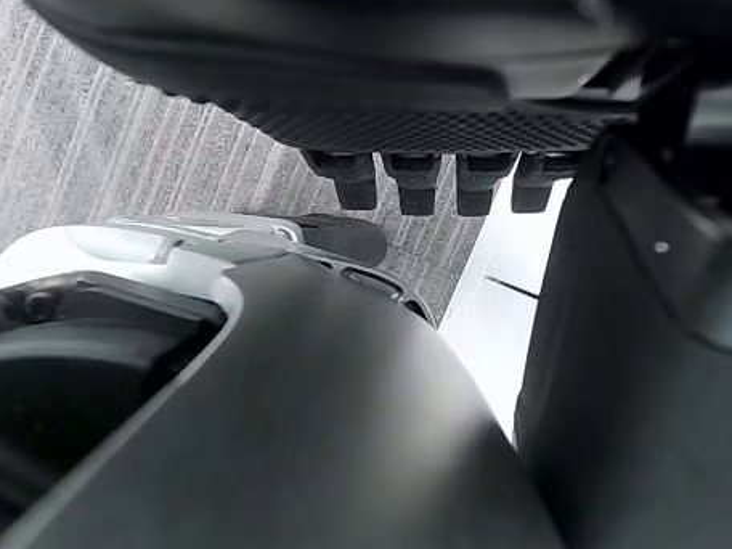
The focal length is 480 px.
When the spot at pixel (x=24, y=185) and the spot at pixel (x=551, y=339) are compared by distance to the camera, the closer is the spot at pixel (x=551, y=339).
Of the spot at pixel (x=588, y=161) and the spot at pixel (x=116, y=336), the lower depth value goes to the spot at pixel (x=588, y=161).
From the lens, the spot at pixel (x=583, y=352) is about 6.0 centimeters away.
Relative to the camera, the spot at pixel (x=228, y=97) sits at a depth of 6.6 centimeters.
